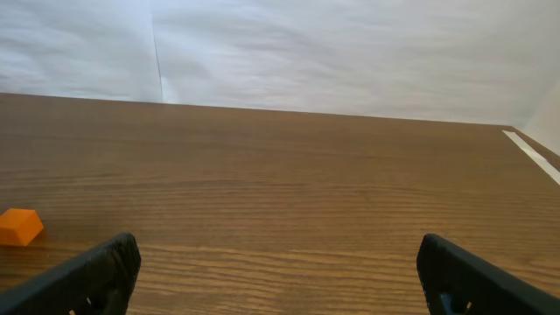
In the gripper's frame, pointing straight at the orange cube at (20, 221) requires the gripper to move down.
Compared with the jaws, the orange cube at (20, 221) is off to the left.
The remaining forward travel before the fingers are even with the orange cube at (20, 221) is 146 millimetres.
